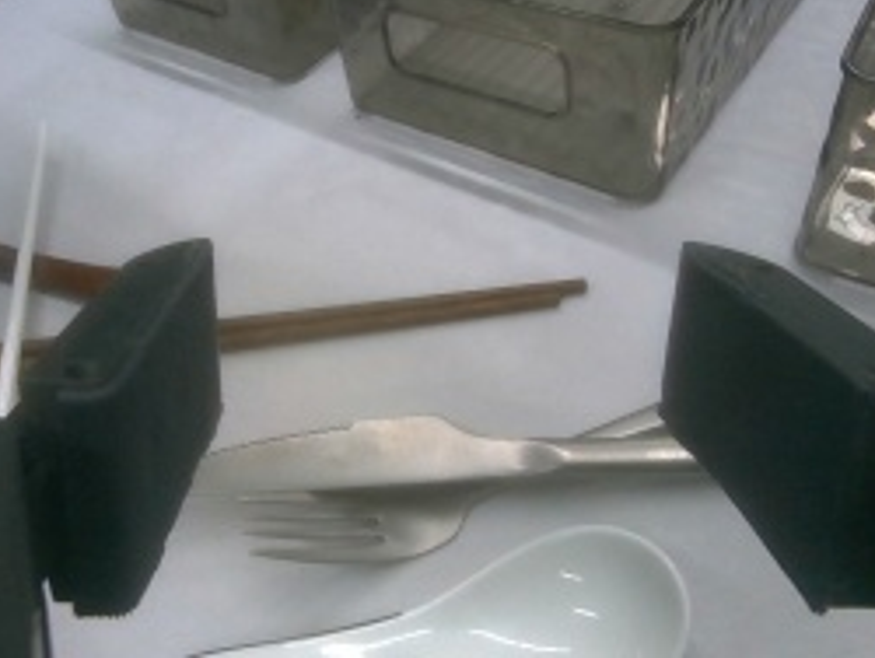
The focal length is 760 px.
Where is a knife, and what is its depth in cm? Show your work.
Location: (383, 453)
Opposite edges: (441, 422), (444, 482)
Size in pixels = √((444 − 441)² + (482 − 422)²) = 60 px
Physical size ≈ 1.6 cm
Depth = focal length × physical size / size in pixels = 760 × 1.6 / 60 = 20.3 cm
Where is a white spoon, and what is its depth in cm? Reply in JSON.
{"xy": [579, 596], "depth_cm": 18.5}
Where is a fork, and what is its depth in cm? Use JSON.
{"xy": [355, 526], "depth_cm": 21.4}
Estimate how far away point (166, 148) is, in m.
0.37
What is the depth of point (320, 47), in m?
0.39
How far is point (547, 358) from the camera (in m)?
0.25
